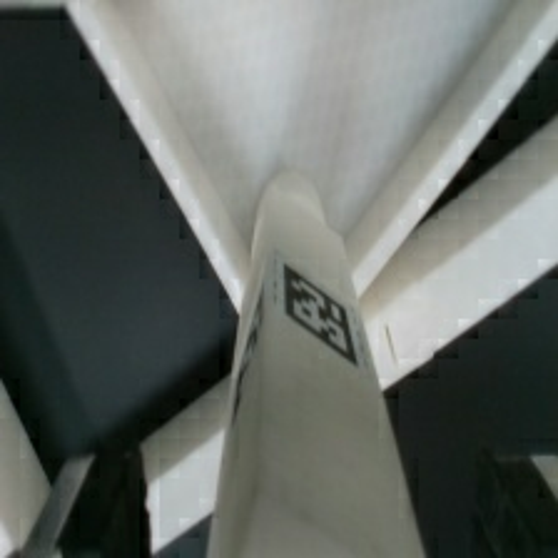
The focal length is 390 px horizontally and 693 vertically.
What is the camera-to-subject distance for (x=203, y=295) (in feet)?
0.639

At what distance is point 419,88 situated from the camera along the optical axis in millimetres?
174

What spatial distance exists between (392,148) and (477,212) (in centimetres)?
3.9

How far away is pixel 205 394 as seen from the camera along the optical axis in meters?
0.205

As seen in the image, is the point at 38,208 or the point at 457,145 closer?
the point at 457,145

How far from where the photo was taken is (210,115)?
0.580 feet

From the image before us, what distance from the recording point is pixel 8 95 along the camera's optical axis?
0.175 metres

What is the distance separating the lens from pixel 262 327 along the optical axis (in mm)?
92

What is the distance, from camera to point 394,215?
16.1 centimetres

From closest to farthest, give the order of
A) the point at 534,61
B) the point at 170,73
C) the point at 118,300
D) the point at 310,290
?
the point at 310,290, the point at 534,61, the point at 170,73, the point at 118,300

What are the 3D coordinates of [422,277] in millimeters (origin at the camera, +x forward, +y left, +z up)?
(165, -59, -1)

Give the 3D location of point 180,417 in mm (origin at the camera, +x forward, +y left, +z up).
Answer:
(207, 54, -42)

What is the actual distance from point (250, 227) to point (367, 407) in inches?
4.30

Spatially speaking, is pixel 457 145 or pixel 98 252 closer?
pixel 457 145

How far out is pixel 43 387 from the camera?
0.673 feet

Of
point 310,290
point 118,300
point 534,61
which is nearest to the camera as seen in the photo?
point 310,290

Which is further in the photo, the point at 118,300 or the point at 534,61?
the point at 118,300

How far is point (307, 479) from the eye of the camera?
68 mm

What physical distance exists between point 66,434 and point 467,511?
221 millimetres

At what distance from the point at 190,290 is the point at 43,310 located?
74 mm

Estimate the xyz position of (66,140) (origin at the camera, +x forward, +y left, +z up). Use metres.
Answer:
(0.180, 0.099, 0.034)

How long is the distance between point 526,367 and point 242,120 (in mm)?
160
